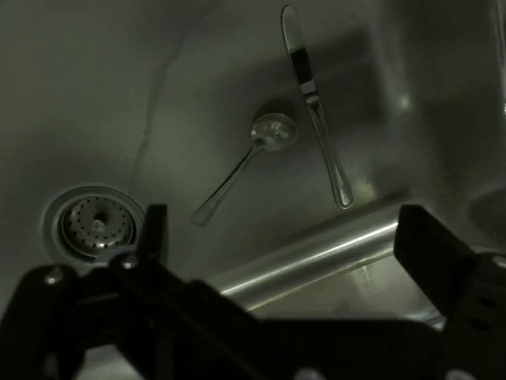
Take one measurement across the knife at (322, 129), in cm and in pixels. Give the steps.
Real span ≈ 21.4 cm
Endpoints: (283, 7), (347, 208)
Span in pixels = sqrt((347 - 283)^2 + (208 - 7)^2) = 211 px
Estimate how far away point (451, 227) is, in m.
0.407
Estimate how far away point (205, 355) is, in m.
0.083
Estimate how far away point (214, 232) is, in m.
0.456
